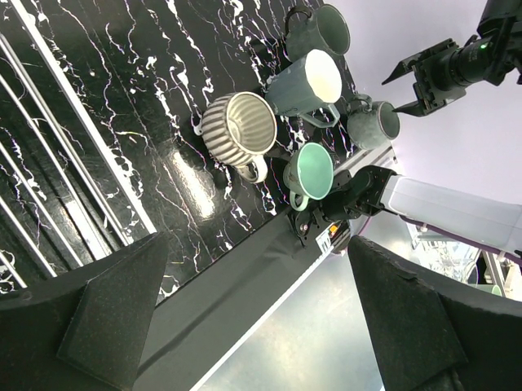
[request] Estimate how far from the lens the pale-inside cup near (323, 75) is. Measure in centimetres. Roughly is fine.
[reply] about 48 cm
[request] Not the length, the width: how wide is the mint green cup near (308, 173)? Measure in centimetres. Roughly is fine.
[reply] about 9 cm
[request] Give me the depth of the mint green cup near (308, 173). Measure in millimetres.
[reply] about 551 mm
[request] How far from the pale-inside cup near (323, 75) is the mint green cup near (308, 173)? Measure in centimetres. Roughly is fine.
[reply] about 16 cm
